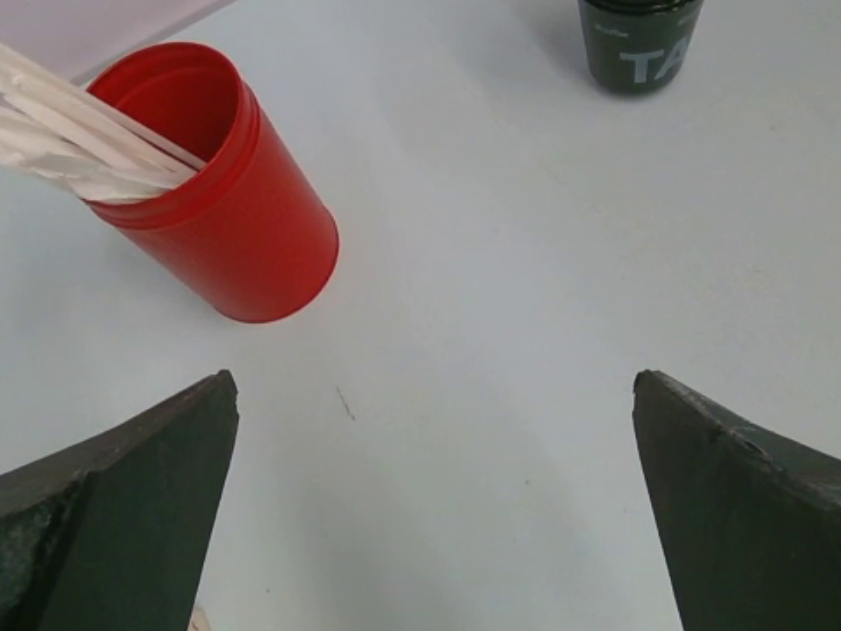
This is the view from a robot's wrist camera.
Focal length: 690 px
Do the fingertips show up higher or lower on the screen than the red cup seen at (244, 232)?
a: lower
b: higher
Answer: a
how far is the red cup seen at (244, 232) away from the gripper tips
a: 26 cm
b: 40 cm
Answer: a
